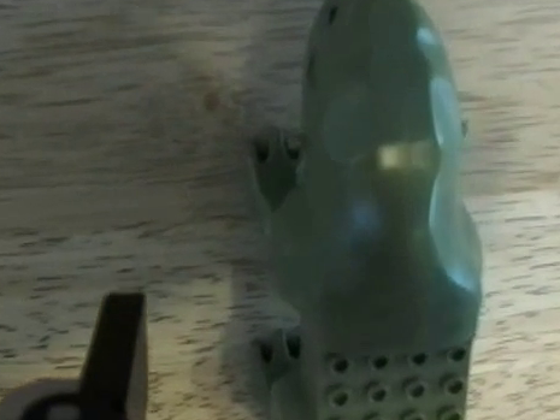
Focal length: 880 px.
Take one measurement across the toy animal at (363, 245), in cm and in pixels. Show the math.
Real span: about 4.2 cm
Endpoints: (269, 248), (479, 243)
Span in the image = sqrt((479 - 269)^2 + (248 - 243)^2) = 210 px
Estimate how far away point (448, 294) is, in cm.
16.2
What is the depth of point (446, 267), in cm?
16.0
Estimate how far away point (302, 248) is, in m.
0.17
